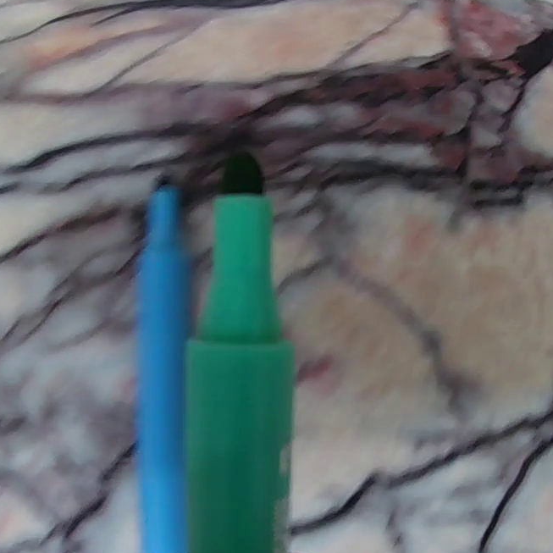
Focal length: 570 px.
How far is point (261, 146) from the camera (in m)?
0.18
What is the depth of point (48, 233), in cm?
18.2
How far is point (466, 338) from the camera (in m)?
0.17
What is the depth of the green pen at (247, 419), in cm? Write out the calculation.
Physical size ≈ 1.4 cm
Edge pixels: (186, 418), (291, 421)
Apparent size = √((291 - 186)² + (421 - 418)²) = 105 px
Depth = focal length · physical size / apparent size = 570 · 1.4 / 105 = 7.6 cm
